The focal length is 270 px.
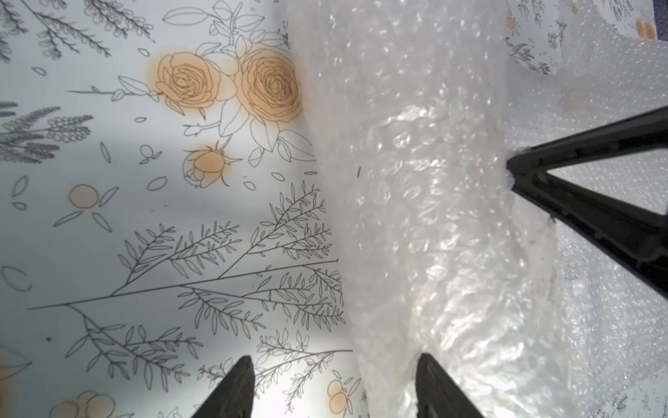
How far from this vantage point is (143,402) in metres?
0.108

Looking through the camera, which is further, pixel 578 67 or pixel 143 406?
pixel 578 67

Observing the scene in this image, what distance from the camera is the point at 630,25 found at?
1.331 ft

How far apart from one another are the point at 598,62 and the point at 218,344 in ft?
1.502

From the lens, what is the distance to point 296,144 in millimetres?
151

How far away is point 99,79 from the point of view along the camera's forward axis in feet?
0.375

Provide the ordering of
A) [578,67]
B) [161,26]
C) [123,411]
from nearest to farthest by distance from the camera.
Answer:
[123,411] → [161,26] → [578,67]

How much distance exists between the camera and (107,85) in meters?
0.115

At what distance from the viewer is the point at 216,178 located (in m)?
0.130

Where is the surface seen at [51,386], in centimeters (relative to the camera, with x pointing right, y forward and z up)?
(-10.4, 9.7, -6.1)

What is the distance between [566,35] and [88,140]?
440 mm

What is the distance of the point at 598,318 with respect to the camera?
10.20 inches

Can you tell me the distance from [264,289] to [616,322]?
0.349m

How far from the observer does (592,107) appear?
29.6cm

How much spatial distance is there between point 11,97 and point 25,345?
0.086m

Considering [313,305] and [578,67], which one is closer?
[313,305]

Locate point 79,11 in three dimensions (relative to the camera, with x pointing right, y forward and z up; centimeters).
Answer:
(-10.8, 11.4, 7.8)
